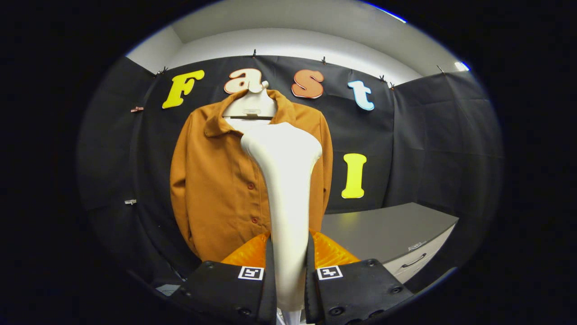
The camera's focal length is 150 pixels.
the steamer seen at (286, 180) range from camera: 118 millimetres
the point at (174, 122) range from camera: 602 millimetres
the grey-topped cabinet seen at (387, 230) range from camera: 329 millimetres
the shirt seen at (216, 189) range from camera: 317 millimetres
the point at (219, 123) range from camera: 302 millimetres
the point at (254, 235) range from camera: 318 millimetres
